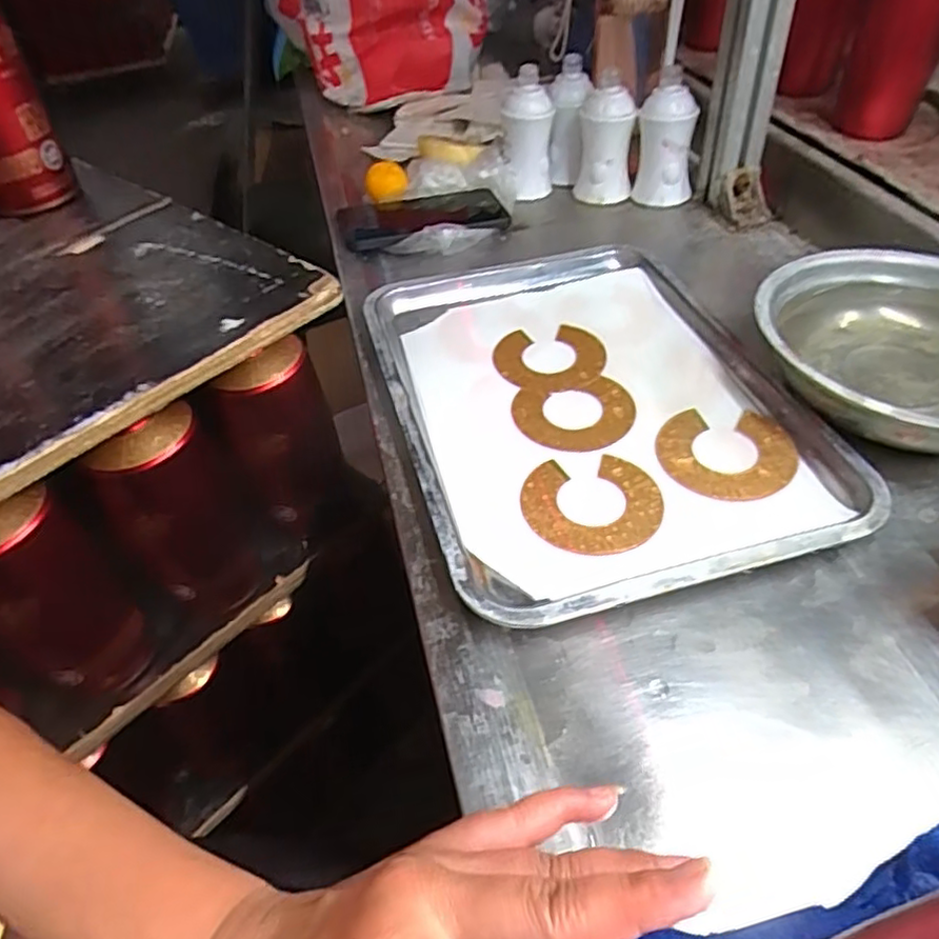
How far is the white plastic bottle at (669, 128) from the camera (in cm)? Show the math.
Endpoints: (674, 65), (659, 208)
True size ≈ 14.4 cm
Size in the image = √((674 - 659)² + (208 - 65)²) = 144 px
Focal length ≈ 680 px
Distance = focal length · true size / size in the image = 680 · 14.4 / 144 = 68.0 cm
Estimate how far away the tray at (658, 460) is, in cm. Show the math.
Endpoints: (452, 586), (876, 470)
True size ≈ 30.5 cm
Size in the image = √((876 - 452)² + (586 - 470)²) = 440 px
Distance = focal length · true size / size in the image = 680 · 30.5 / 440 = 47.1 cm
